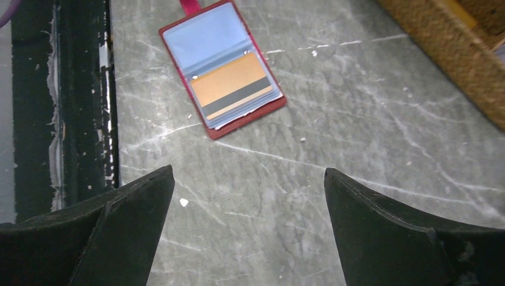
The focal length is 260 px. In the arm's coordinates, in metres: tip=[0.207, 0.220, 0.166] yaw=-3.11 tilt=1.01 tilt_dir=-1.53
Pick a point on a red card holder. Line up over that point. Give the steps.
Red card holder: pixel (218, 134)
Going straight down, the gripper lands at: (255, 176)
Error right in the image ≈ -0.044 m
Error up in the image ≈ 0.049 m
Image right, in the arm's axes = (cos(yaw), sin(yaw)) = (cos(-3.11), sin(-3.11)) = (-1.000, -0.032)
Image up, in the arm's axes = (-sin(yaw), cos(yaw)) = (0.032, -1.000)
Move = error right × image right + error up × image up = -0.044 × (-1.000, -0.032) + 0.049 × (0.032, -1.000) = (0.046, -0.048) m
Target = tip + move = (0.207, 0.220) + (0.046, -0.048) = (0.253, 0.172) m
Length of the move = √(0.046² + (-0.048)²) = 0.066 m
Lined up to begin with (within 0.02 m)? 0.066 ≥ 0.02, so no
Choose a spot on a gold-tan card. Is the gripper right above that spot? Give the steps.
Gold-tan card: pixel (230, 86)
Going straight down, the gripper lands at: (255, 176)
Error right in the image ≈ -0.030 m
Error up in the image ≈ 0.106 m
Image right, in the arm's axes = (cos(yaw), sin(yaw)) = (cos(-3.11), sin(-3.11)) = (-1.000, -0.032)
Image up, in the arm's axes = (-sin(yaw), cos(yaw)) = (0.032, -1.000)
Move = error right × image right + error up × image up = -0.030 × (-1.000, -0.032) + 0.106 × (0.032, -1.000) = (0.033, -0.105) m
Target = tip + move = (0.207, 0.220) + (0.033, -0.105) = (0.240, 0.115) m
Length of the move = √(0.033² + (-0.105)²) = 0.110 m
Lined up (within 0.02 m)? 0.110 ≥ 0.02, so no
